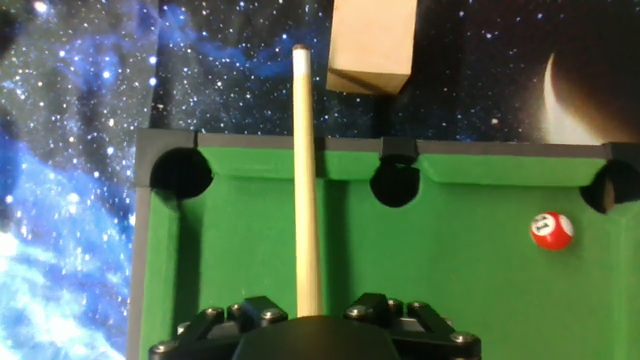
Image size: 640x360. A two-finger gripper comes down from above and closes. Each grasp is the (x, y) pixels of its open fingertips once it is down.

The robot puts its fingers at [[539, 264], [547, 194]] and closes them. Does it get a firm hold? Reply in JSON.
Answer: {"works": true}

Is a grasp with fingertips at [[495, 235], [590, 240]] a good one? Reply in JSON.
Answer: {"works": true}

